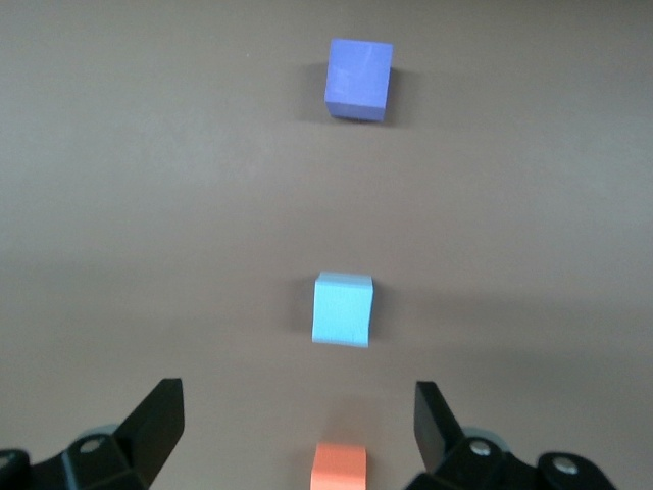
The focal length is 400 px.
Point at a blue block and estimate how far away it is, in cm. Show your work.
Pixel: (359, 63)
Opposite edges: (328, 76), (387, 83)
Span in pixels = sqrt((387 - 328)**2 + (83 - 76)**2) = 59 px
Actual span ~ 5.8 cm
Depth = focal length * actual span / span in pixels = 400 * 5.8 / 59 = 39.3 cm
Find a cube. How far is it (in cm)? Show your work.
Pixel: (339, 464)
Opposite edges: (313, 466), (365, 466)
Span in pixels = 365 - 313 = 52 px
Actual span ~ 6.0 cm
Depth = focal length * actual span / span in pixels = 400 * 6.0 / 52 = 46.2 cm
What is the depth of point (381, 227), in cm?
45.1
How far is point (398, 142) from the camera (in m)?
0.44
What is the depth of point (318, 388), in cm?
47.7
